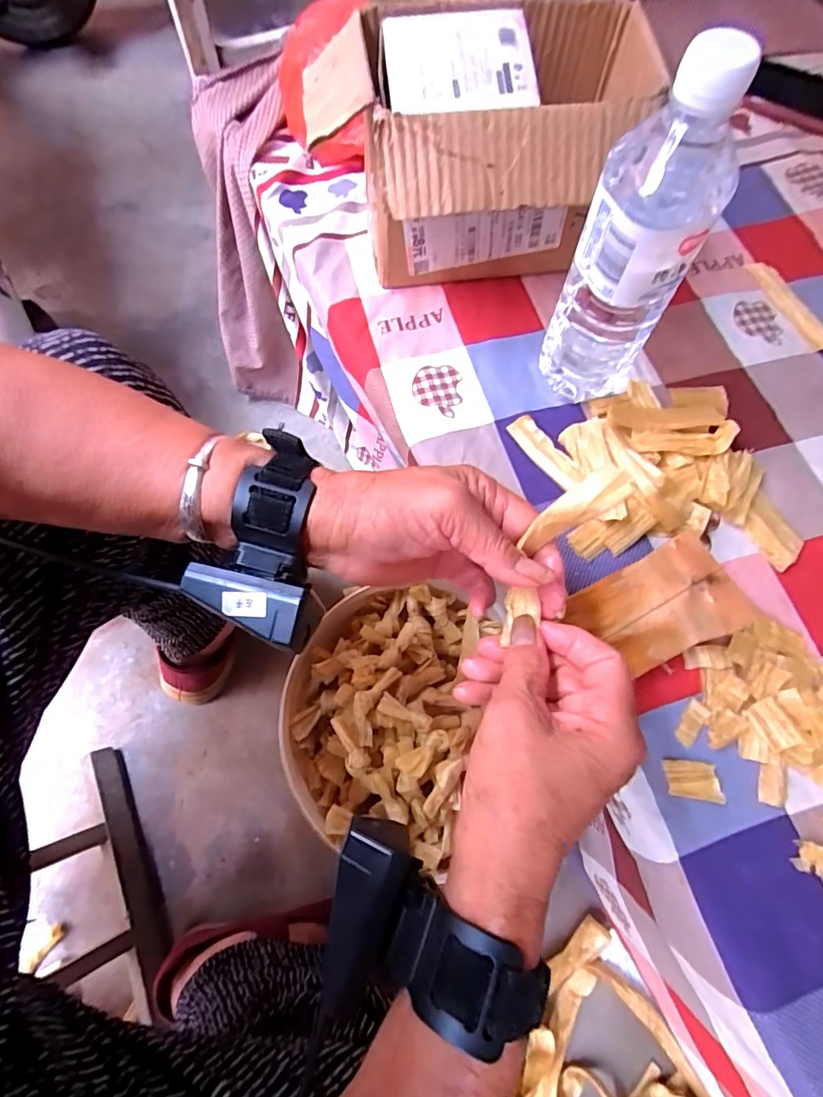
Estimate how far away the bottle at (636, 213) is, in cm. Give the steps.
Endpoints: (753, 35), (551, 389)
True size ≈ 25.8 cm
Size in the image = √((753 − 551)² + (389 − 35)²) = 408 px
Focal length ≈ 500 px
Depth = focal length × true size / size in the image = 500 × 25.8 / 408 = 31.6 cm
